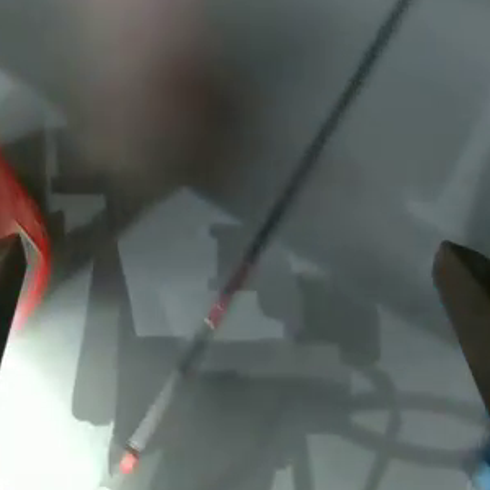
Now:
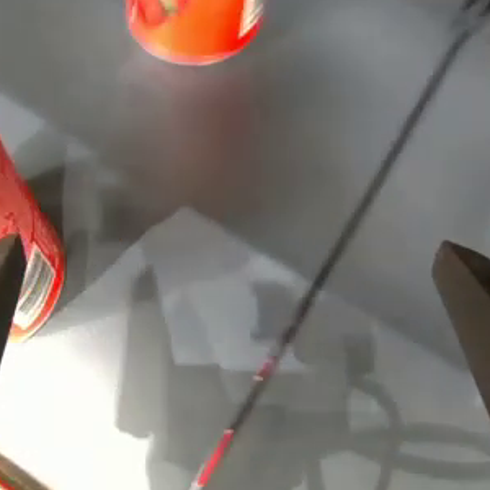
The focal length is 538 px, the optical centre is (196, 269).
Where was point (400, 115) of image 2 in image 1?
[363, 43]
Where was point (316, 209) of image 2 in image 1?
[266, 150]
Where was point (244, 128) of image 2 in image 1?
[187, 56]
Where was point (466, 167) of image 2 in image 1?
[433, 102]
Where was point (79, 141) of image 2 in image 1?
out of view
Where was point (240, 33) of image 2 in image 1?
out of view
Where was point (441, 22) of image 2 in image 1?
out of view
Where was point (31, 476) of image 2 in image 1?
out of view
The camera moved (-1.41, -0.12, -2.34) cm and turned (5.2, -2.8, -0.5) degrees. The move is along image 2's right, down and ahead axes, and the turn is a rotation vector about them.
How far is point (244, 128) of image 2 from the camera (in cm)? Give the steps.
In image 1: (187, 56)
Lens distortion: small
Without the rotation = (187, 56) rotated by (-5.2, 2.8, 0.5) degrees = (215, 111)
Disparity in x = 215 - 244 = -29 px
Pixels from centre = 215 - 196 = 19 px
Depth = (focal length * move right - pixels from centre * move ahead) / disparity = (538 * (-1.41) - 19 * (-2.34)) / (-29) = (-758.58 - (-44.46)) / (-29) = -714.12 / (-29) = 24.6 cm
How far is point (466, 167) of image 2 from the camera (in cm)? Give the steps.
In image 1: (433, 102)
Lens distortion: small
Without the rotation = (433, 102) rotated by (-5.2, 2.8, 0.5) degrees = (460, 153)
Disparity in y = 153 - 167 = -14 px
Pixels from centre = 153 - 269 = -116 px
Depth = (focal length * move down - pixels from centre * move ahead) / disparity = (538 * (-0.12) - (-116) * (-2.34)) / (-14) = (-64.56 - 271.44) / (-14) = -336 / (-14) = 24.0 cm
